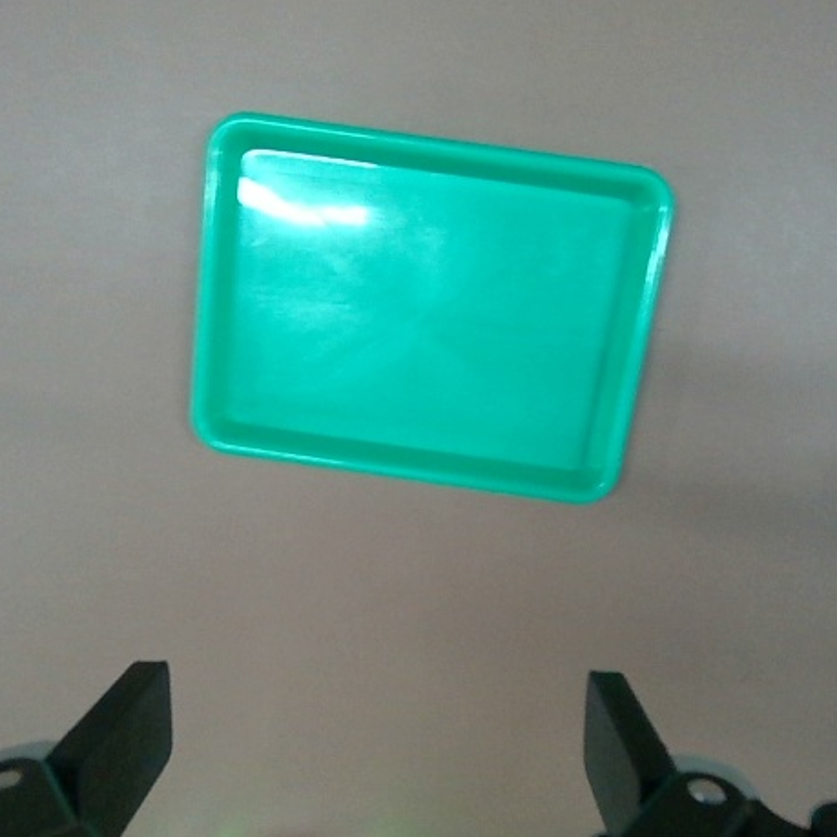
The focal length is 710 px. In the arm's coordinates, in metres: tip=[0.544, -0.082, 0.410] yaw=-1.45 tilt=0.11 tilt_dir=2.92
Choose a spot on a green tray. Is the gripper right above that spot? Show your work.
Green tray: at (427, 307)
Spot straight below the gripper: (429, 421)
Error right in the picture ≈ 0.000 m
Error up in the picture ≈ 0.091 m
Picture right, in the arm's axes = (cos(yaw), sin(yaw)) = (cos(-1.45), sin(-1.45)) = (0.121, -0.993)
Picture up, in the arm's axes = (-sin(yaw), cos(yaw)) = (0.993, 0.121)
Move = error right × picture right + error up × picture up = 0.000 × (0.121, -0.993) + 0.091 × (0.993, 0.121) = (0.090, 0.011) m
Target = tip + move = (0.544, -0.082) + (0.090, 0.011) = (0.634, -0.071) m
Length of the move = √(0.090² + 0.011²) = 0.091 m
Lined up (within 0.02 m)? 0.091 ≥ 0.02, so no
